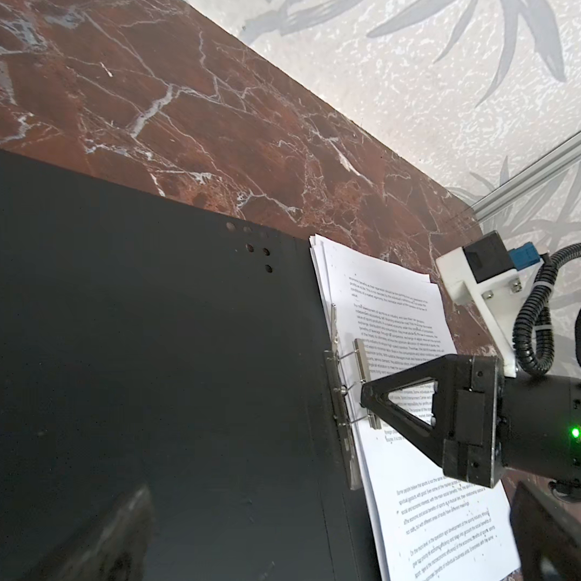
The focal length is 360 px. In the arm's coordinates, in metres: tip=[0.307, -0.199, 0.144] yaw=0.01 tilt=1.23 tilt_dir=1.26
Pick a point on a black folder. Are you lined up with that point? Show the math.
Black folder: at (71, 336)
Going straight down, the gripper lands at: (143, 543)
Error right in the image ≈ -0.061 m
Error up in the image ≈ 0.082 m
Image right, in the arm's axes = (cos(yaw), sin(yaw)) = (cos(0.01), sin(0.01)) = (1.000, 0.010)
Image up, in the arm's axes = (-sin(yaw), cos(yaw)) = (-0.010, 1.000)
Move = error right · image right + error up · image up = -0.061 · (1.000, 0.010) + 0.082 · (-0.010, 1.000) = (-0.062, 0.081) m
New position = tip + move = (0.307, -0.199) + (-0.062, 0.081) = (0.245, -0.118) m
Length of the move = √((-0.062)² + 0.081²) = 0.102 m
Lined up (within 0.02 m)? 0.102 ≥ 0.02, so no
